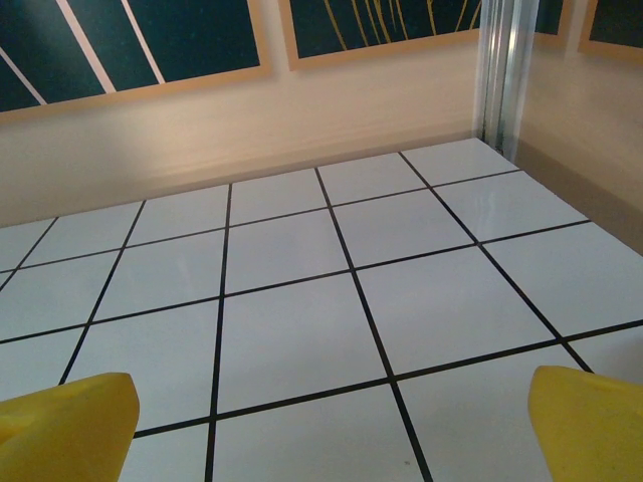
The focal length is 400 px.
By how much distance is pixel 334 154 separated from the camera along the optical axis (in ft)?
1.62

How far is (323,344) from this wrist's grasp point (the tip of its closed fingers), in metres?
0.15

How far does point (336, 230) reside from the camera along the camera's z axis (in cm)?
34.8

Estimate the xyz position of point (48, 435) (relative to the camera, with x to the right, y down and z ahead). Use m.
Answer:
(-0.046, 0.032, 0.067)

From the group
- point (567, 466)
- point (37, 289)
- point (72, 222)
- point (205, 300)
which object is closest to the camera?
point (567, 466)

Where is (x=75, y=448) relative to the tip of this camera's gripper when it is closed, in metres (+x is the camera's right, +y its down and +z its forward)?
(-0.048, 0.003, -0.020)

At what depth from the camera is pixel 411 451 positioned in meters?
0.19

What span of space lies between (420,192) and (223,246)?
0.631ft

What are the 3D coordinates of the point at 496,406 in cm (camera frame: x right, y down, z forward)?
(8.8, 8.1, 19.8)

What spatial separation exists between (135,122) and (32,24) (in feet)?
0.39

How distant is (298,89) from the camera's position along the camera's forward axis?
0.45m

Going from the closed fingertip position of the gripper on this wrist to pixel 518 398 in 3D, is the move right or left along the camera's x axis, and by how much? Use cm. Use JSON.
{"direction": "right", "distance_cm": 9.8}

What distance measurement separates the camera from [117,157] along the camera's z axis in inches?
18.00

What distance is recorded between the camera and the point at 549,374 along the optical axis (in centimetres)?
8.5

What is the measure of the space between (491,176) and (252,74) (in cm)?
27.5

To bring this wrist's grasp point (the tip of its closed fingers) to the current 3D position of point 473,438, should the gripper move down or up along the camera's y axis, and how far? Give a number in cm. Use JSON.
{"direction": "down", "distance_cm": 5.7}

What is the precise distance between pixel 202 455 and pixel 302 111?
0.37 meters

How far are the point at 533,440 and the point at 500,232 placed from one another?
17.3cm

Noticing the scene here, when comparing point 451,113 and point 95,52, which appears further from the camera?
point 451,113

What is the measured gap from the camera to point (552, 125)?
41.4 cm

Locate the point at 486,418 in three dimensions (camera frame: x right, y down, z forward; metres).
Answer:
(0.082, 0.085, 0.194)

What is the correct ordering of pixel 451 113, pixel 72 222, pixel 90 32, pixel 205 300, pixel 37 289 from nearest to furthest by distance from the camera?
1. pixel 205 300
2. pixel 37 289
3. pixel 90 32
4. pixel 72 222
5. pixel 451 113

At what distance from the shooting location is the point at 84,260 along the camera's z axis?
1.192 ft

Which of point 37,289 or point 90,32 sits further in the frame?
point 90,32

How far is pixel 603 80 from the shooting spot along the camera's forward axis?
13.48 inches

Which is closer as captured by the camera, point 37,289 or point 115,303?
point 115,303

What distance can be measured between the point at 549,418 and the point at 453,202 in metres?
0.30
